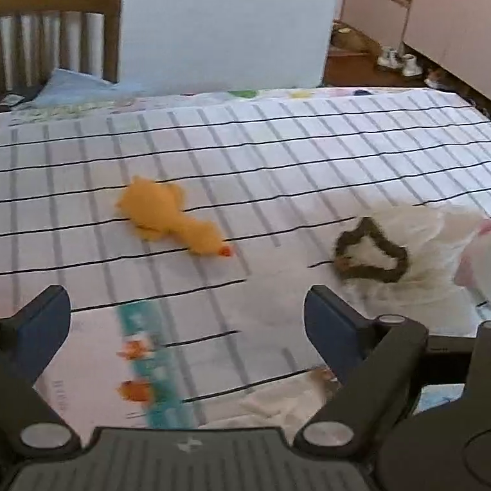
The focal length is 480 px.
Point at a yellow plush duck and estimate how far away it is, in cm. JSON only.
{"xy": [151, 204], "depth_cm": 42.6}
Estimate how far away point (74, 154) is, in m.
0.52
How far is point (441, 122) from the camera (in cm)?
65.0
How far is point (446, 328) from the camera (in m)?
0.35
